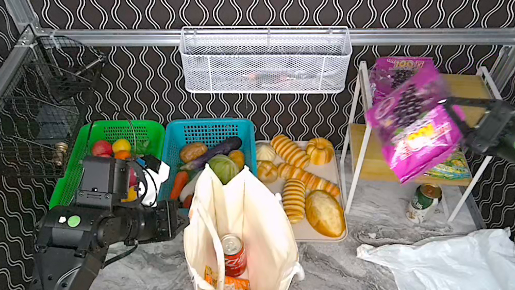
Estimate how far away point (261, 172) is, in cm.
112.5
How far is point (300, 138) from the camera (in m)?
1.232
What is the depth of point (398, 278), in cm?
95.0
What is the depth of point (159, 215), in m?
0.627
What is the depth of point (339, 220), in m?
1.014
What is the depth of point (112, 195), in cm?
53.3
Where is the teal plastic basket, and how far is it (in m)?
(178, 132), 1.173 m
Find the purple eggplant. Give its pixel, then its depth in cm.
(232, 143), 117.5 cm
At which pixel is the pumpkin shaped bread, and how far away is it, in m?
(320, 150), 1.174 m
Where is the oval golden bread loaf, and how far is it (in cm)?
(324, 211), 102.2 cm
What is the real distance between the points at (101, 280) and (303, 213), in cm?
54.8
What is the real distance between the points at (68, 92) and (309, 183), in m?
0.672
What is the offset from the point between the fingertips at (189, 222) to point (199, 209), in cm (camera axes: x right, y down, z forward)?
1.6, -2.3, 2.3
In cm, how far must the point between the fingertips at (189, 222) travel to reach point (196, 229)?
3.9
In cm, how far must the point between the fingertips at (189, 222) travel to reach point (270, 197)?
16.9
